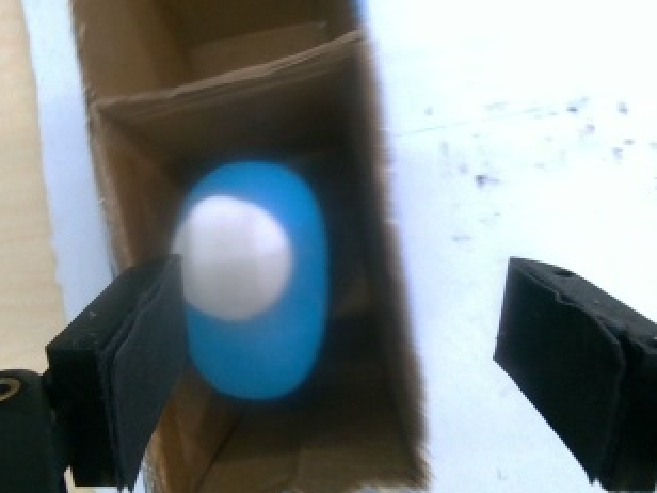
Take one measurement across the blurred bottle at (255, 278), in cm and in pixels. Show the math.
Actual size ≈ 7.9 cm
Edge pixels: (237, 162), (274, 398)
Apparent size = √((274 - 237)² + (398 - 162)²) = 239 px
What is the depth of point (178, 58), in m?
0.289
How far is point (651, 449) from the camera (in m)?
0.068
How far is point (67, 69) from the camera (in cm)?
34.5
